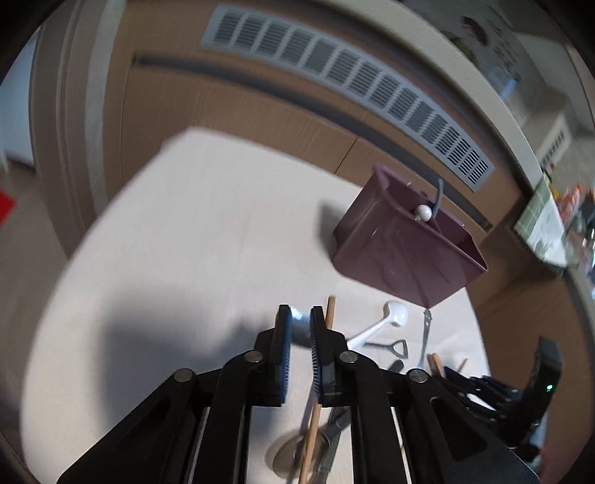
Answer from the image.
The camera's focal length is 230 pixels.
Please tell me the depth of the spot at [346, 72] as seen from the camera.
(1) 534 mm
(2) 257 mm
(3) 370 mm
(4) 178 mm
(2) 257 mm
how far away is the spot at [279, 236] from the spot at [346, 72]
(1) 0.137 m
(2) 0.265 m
(2) 0.265 m
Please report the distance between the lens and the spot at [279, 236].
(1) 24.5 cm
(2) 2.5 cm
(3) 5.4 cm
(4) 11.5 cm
(1) 24.5 cm
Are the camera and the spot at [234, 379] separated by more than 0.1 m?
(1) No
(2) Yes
(1) No
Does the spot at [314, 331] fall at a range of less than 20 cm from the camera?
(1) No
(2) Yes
(2) Yes
